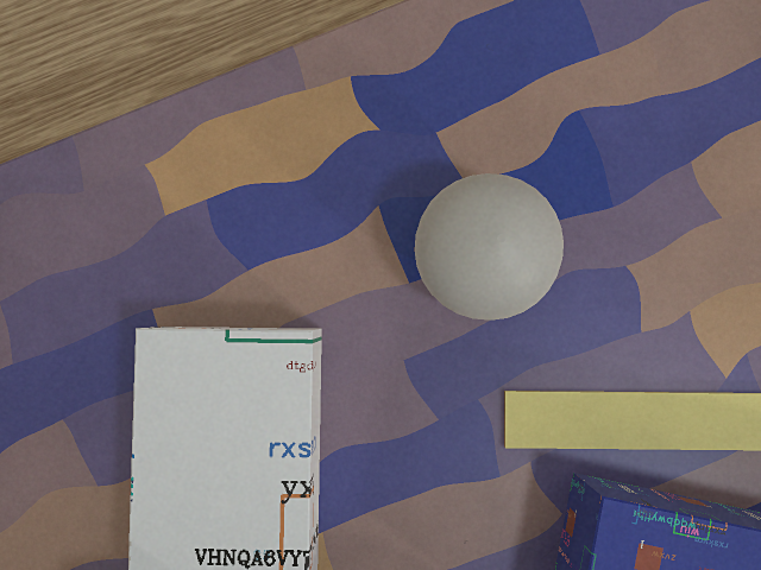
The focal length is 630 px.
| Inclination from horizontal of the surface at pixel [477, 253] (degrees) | 22 |
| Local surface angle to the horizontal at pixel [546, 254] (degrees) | 40 |
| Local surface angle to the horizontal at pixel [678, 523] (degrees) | 0 |
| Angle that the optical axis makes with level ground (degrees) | 87 |
